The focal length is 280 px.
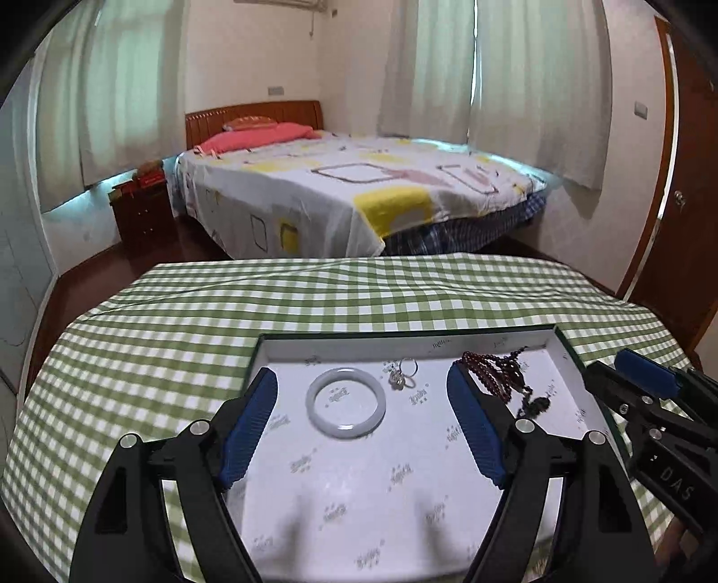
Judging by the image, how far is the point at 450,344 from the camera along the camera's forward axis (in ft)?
0.872

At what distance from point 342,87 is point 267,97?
2.315ft

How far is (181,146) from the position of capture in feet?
5.051

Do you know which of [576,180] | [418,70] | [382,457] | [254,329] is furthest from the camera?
[418,70]

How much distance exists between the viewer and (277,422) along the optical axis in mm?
211

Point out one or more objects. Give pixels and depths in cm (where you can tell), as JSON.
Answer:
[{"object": "tray", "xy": [566, 348], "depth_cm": 24.5}, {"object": "counter", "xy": [314, 296], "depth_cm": 35.9}, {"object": "pale bangle", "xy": [346, 402]}]

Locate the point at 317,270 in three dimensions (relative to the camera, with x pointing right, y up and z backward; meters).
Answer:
(-0.067, 0.045, -0.412)

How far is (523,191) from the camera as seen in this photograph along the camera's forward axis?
42.74 inches

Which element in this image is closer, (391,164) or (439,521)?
(439,521)

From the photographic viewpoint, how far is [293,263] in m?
0.461

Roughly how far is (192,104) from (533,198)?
2.539 meters

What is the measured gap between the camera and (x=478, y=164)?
3.779ft

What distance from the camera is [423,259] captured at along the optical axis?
471 millimetres

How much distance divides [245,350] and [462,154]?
5.324 ft

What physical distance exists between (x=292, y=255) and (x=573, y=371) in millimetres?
638

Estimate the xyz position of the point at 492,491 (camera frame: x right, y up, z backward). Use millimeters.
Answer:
(103, -151, -160)

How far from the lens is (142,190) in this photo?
1.306m

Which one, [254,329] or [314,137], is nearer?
[254,329]
